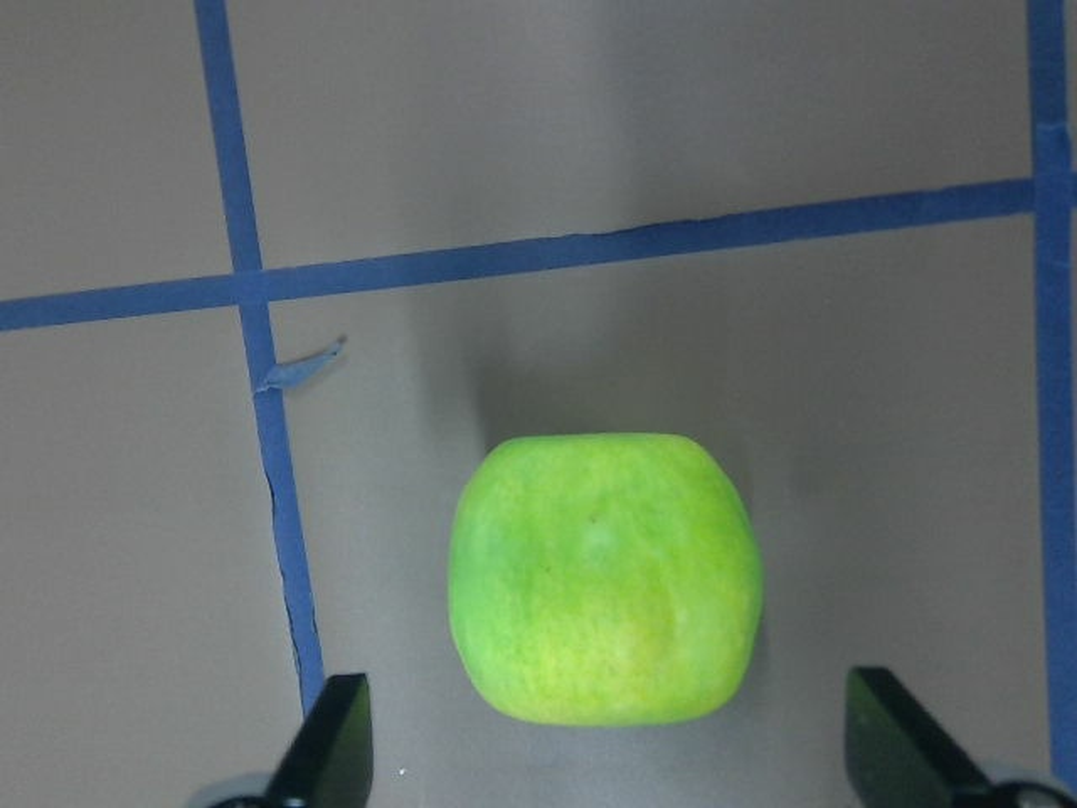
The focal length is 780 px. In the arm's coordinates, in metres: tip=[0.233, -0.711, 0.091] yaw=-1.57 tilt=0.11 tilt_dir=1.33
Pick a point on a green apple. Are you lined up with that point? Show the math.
Green apple: at (603, 578)
Spot straight below the gripper: (605, 658)
Offset right in the picture ≈ -0.001 m
Offset up in the picture ≈ 0.018 m
Picture right, in the arm's axes = (cos(yaw), sin(yaw)) = (cos(-1.57), sin(-1.57)) = (0.001, -1.000)
Picture up, in the arm's axes = (-sin(yaw), cos(yaw)) = (1.000, 0.001)
Move = offset right × picture right + offset up × picture up = -0.001 × (0.001, -1.000) + 0.018 × (1.000, 0.001) = (0.018, 0.001) m
Target = tip + move = (0.233, -0.711) + (0.018, 0.001) = (0.251, -0.710) m
Length of the move = √(0.018² + 0.001²) = 0.018 m
Lined up (within 0.02 m)? 0.018 < 0.02, so yes
